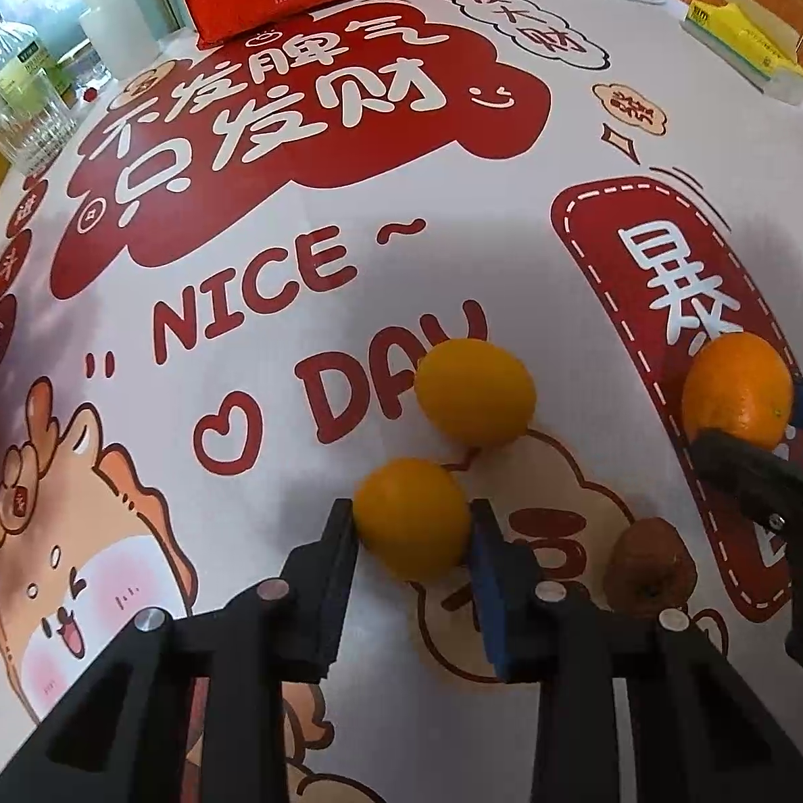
Reading the picture upward from its lower edge, which comes last, the smooth yellow-orange citrus @ (739,384) or the small yellow citrus @ (412,516)? -> the smooth yellow-orange citrus
Should a gripper that must stay clear of the wrinkled brown fruit @ (649,576) avoid moving left from the small yellow citrus @ (412,516), as seen by the camera? -> no
Pulling the smooth yellow-orange citrus @ (739,384) to centre it in the picture: is the trailing edge its right or left side? -> right
After turning the picture upside down, would the smooth yellow-orange citrus @ (739,384) end up nearer the bottom edge than the wrinkled brown fruit @ (649,576)? -> yes
Which of the image's two halves, right or left, should you print if you want the smooth yellow-orange citrus @ (739,384) out of the print? -> left
In the camera view, does sliding the small yellow citrus @ (412,516) away from the wrinkled brown fruit @ (649,576) mean moving it left or right? -> left
